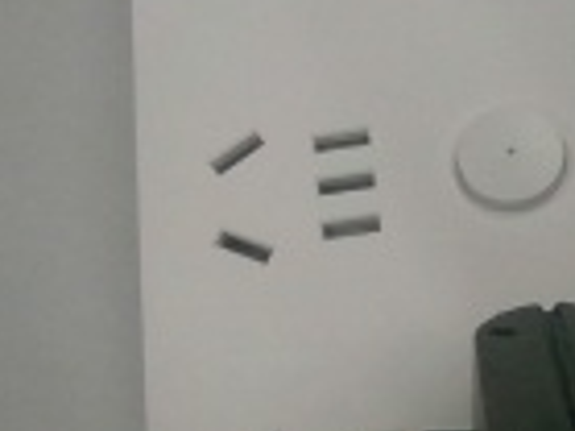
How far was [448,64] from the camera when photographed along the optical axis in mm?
127

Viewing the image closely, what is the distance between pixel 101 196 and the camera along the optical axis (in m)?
0.17

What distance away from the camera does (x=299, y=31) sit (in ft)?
0.44

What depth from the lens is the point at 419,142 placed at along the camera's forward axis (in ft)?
0.40

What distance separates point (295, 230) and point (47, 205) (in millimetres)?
62

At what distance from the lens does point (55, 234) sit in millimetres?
164

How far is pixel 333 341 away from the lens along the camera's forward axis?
11.4 centimetres

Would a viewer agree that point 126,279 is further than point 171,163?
Yes

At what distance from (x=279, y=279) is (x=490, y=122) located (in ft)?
0.12

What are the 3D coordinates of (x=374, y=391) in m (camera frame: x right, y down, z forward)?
(0.011, 0.022, 0.111)

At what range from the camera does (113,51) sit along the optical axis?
0.18 meters

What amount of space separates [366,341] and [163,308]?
27 mm

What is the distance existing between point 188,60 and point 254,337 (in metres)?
0.04

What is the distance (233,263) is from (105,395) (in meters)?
0.04

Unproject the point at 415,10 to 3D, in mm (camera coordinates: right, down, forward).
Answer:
(19, -29, 131)

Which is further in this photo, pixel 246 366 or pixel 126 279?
pixel 126 279

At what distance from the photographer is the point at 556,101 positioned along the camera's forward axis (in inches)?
4.77

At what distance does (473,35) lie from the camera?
12.8 cm

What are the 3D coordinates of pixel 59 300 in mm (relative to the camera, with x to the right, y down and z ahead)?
(-37, 15, 159)

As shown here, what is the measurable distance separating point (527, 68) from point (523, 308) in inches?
1.40
